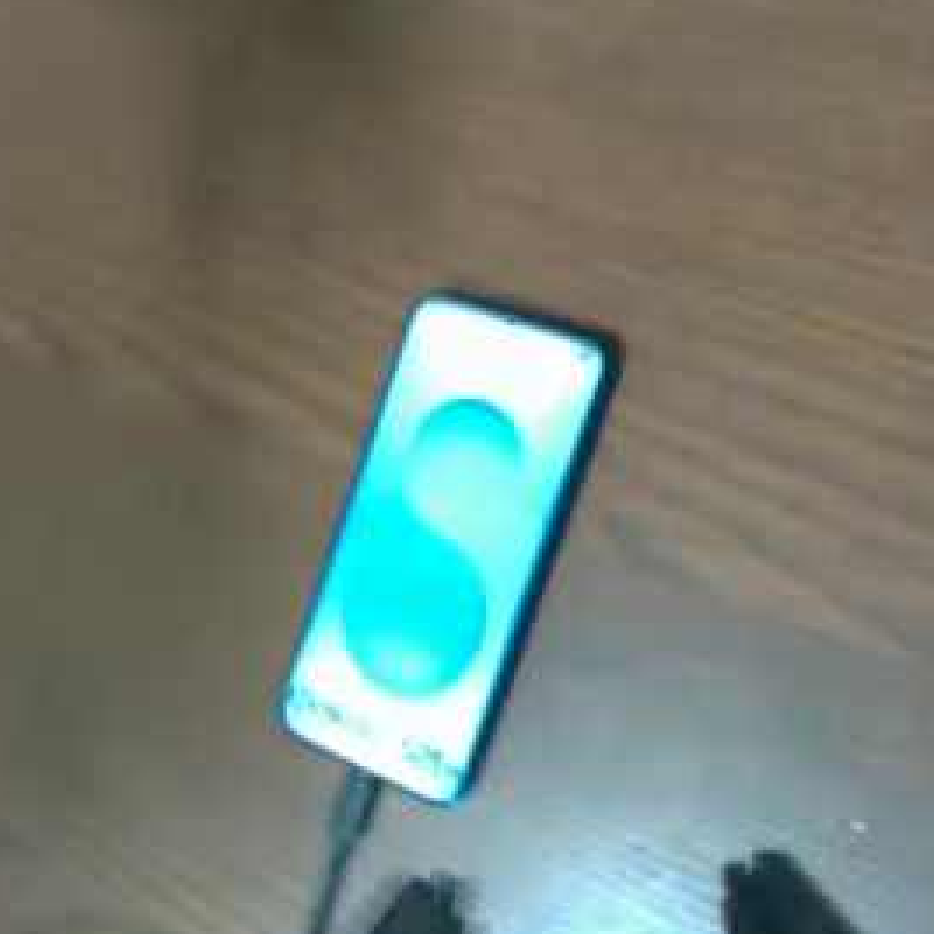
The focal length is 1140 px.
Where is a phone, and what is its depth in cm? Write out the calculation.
Pixel: (505, 376)
Opposite edges: (370, 768), (523, 314)
Size in pixels = sqrt((523 - 370)^2 + (768 - 314)^2) = 479 px
Actual size: about 15.8 cm
Distance from the camera = focal length * actual size / size in pixels = 1140 * 15.8 / 479 = 37.6 cm
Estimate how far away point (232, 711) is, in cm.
40.7
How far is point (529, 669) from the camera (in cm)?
36.8
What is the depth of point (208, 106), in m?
0.429
